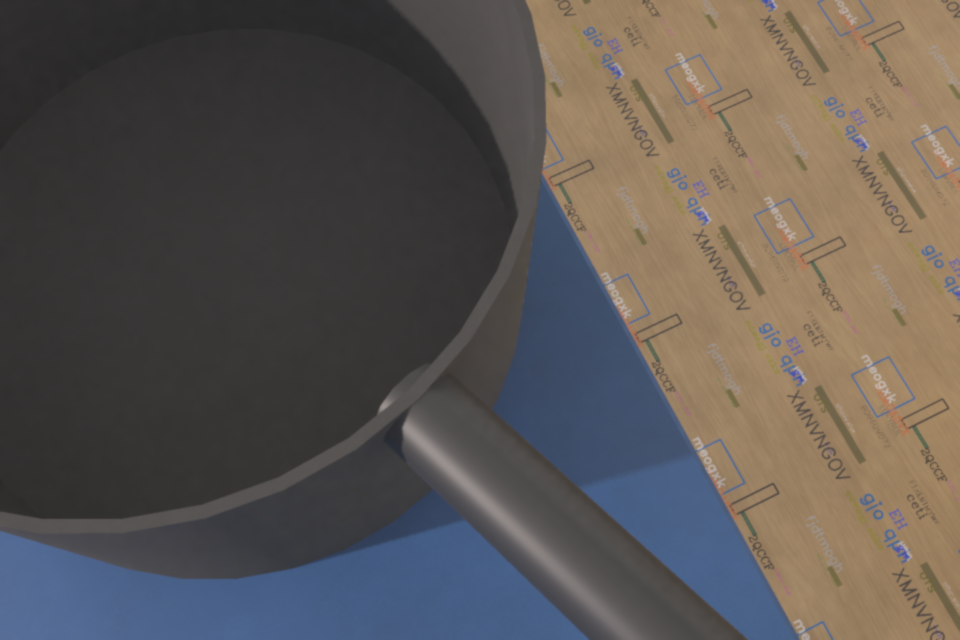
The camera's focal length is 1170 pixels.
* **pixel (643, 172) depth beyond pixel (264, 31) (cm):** 68.7
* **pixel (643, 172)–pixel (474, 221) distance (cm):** 73.6
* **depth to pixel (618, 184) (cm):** 109.6
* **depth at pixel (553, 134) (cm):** 111.4
